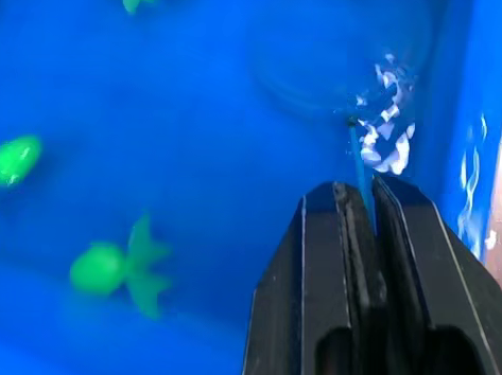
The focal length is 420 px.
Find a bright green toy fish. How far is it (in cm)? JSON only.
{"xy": [99, 271], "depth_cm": 13.3}
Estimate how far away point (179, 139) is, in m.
0.169
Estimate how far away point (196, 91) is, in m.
0.174
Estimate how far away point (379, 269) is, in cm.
6.6
